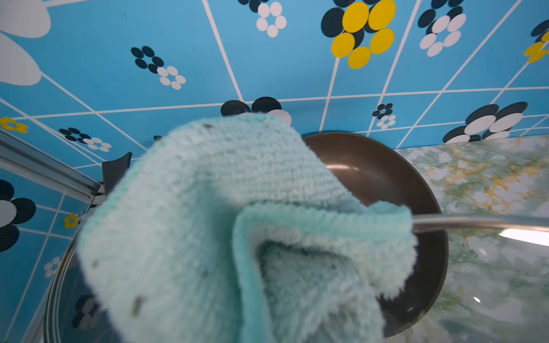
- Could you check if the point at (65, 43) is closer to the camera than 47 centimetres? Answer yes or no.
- Yes
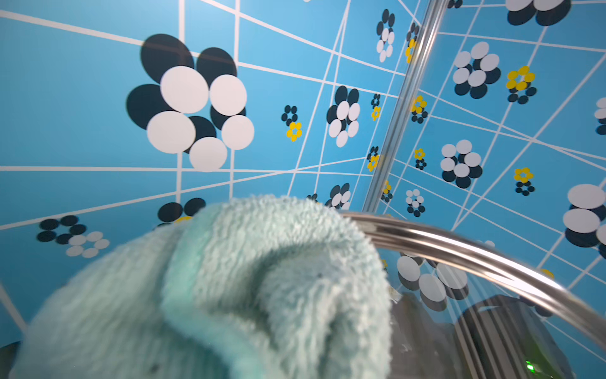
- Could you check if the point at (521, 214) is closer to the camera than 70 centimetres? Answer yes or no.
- Yes
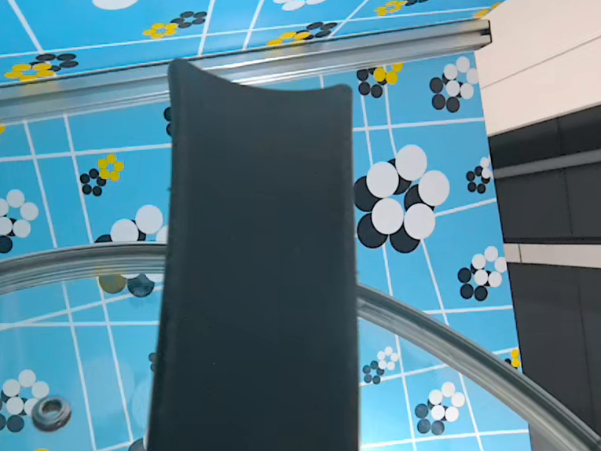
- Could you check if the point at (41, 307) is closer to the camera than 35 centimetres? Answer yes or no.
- No
